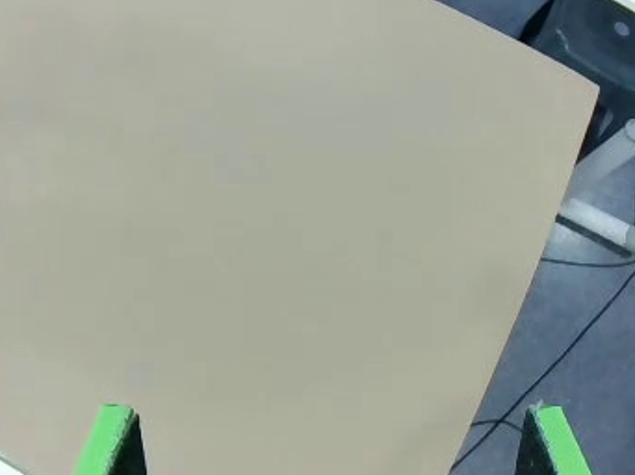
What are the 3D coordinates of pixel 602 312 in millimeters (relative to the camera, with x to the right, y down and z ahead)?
(693, 185, 1533)

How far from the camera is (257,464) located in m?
0.561

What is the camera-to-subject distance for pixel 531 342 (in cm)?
150.9

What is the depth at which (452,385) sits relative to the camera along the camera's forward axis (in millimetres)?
588

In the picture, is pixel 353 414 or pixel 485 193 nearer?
pixel 353 414

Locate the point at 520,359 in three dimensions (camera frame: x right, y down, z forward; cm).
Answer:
(47.1, 28.4, 149.9)

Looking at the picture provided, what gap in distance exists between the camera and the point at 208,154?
2.033ft

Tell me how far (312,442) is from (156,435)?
0.448 feet

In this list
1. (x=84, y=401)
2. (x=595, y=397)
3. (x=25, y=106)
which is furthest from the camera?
(x=595, y=397)

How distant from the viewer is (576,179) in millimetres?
1288

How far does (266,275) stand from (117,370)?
0.158m

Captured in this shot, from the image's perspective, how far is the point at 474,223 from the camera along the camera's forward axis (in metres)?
0.623

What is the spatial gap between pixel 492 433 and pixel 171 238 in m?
1.106

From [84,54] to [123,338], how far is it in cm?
28.7

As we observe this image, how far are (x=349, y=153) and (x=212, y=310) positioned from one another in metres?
0.194

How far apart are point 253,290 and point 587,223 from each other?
1.202m

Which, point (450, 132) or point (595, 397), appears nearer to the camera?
point (450, 132)

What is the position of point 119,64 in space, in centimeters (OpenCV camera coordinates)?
(-19.7, -17.2, 63.4)

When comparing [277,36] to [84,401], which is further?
[277,36]

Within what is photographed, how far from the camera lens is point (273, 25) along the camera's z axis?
25.79 inches

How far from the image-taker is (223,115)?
629 millimetres

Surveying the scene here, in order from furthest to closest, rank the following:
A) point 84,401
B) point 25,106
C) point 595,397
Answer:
point 595,397 > point 25,106 > point 84,401

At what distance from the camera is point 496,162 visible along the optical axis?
0.639m
